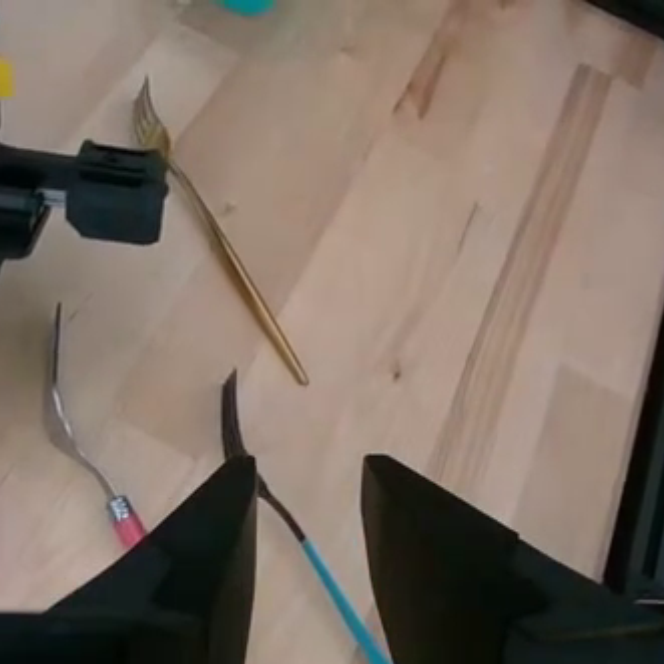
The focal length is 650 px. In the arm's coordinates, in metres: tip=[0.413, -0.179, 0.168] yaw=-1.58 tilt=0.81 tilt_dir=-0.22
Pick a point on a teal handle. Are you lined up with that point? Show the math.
Teal handle: at (323, 570)
Going straight down, the gripper lands at: (182, 591)
Gap right in the picture ≈ 0.057 m
Gap up in the picture ≈ 0.009 m
Picture right, in the arm's axes = (cos(yaw), sin(yaw)) = (cos(-1.58), sin(-1.58)) = (-0.009, -1.000)
Picture up, in the arm's axes = (-sin(yaw), cos(yaw)) = (1.000, -0.009)
Move = gap right * picture right + gap up * picture up = 0.057 * (-0.009, -1.000) + 0.009 * (1.000, -0.009) = (0.008, -0.057) m
New position = tip + move = (0.413, -0.179) + (0.008, -0.057) = (0.421, -0.236) m
Length of the move = sqrt(0.008^2 + (-0.057)^2) = 0.058 m
Lined up (within 0.02 m)? 0.058 >= 0.02, so no
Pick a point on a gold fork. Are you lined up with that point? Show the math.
Gold fork: at (149, 129)
Going straight down, the gripper lands at: (182, 591)
Gap right in the picture ≈ -0.030 m
Gap up in the picture ≈ 0.228 m
Picture right, in the arm's axes = (cos(yaw), sin(yaw)) = (cos(-1.58), sin(-1.58)) = (-0.009, -1.000)
Picture up, in the arm's axes = (-sin(yaw), cos(yaw)) = (1.000, -0.009)
Move = gap right * picture right + gap up * picture up = -0.030 * (-0.009, -1.000) + 0.228 * (1.000, -0.009) = (0.228, 0.028) m
New position = tip + move = (0.413, -0.179) + (0.228, 0.028) = (0.641, -0.151) m
Length of the move = sqrt(0.228^2 + 0.028^2) = 0.230 m
Lined up (within 0.02 m)? 0.230 >= 0.02, so no
